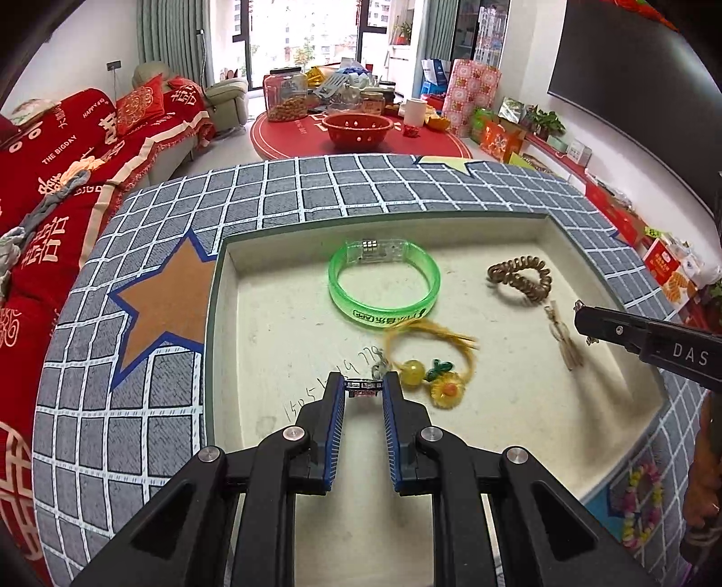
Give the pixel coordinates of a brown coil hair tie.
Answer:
(520,278)

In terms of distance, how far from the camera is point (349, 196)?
0.266 meters

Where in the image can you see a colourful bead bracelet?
[640, 501]

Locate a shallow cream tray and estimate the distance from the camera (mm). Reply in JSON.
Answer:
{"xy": [451, 216], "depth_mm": 202}

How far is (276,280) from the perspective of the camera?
18.9cm

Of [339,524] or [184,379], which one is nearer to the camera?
[339,524]

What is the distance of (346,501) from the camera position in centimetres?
11.0

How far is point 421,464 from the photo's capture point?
0.069m

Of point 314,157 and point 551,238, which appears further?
point 314,157

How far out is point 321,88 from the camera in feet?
2.904

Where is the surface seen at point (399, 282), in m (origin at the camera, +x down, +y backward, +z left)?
(-0.018, -0.194, -0.025)

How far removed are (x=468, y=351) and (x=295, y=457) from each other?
123 millimetres

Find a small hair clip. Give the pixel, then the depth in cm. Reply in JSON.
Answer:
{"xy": [563, 339], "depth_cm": 17.0}

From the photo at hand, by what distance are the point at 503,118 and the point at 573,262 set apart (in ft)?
7.947

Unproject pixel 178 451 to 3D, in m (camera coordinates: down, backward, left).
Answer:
(0.079, -0.115, 0.104)

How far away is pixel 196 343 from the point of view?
0.517ft

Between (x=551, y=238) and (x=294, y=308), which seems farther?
(x=551, y=238)

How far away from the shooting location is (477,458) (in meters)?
0.069

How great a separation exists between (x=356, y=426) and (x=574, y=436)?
0.464 feet

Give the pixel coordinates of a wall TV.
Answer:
[631, 81]

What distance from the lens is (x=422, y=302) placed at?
163 millimetres

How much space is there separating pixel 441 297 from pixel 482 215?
85 mm

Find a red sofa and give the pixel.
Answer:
(54, 181)
